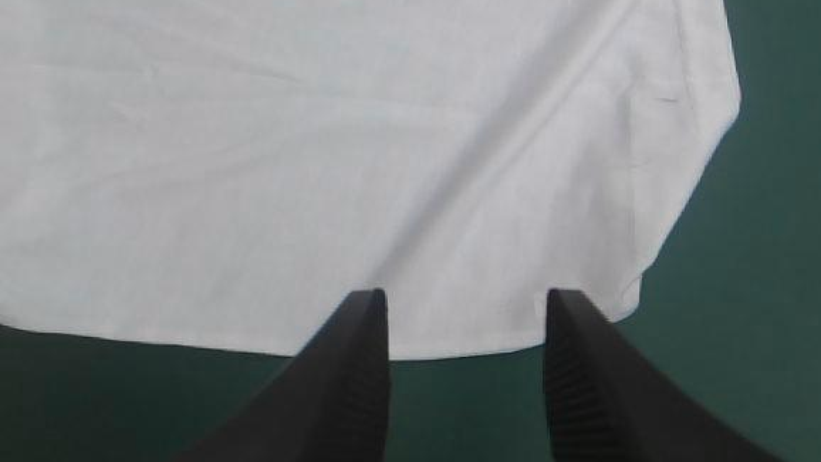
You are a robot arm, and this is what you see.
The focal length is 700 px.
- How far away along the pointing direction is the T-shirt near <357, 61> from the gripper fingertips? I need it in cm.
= 25.6
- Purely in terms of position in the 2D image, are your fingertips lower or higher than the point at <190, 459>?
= higher
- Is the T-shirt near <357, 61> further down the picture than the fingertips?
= no
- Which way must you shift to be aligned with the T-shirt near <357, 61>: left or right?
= left
